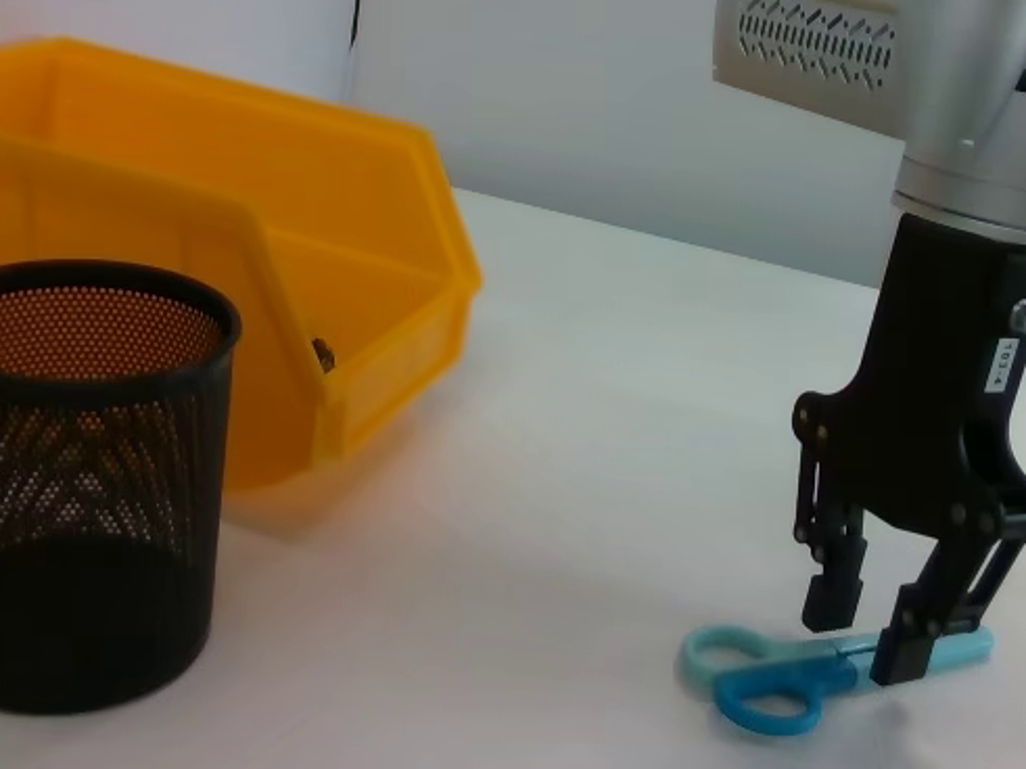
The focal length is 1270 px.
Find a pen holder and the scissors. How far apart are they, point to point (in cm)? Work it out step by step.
Pen holder: pixel (65, 487), depth ~ 33.5 cm
Scissors: pixel (767, 686), depth ~ 41.1 cm
Gap across the image ~ 20.8 cm
Depth gap = 41.1 - 33.5 = 7.6 cm
Distance = sqrt(gap across the image**2 + depth gap**2) = sqrt(20.8**2 + 7.6**2) = 22.1 cm
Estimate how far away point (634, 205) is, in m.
0.887
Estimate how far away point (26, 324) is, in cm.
38.0
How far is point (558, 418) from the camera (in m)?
0.577
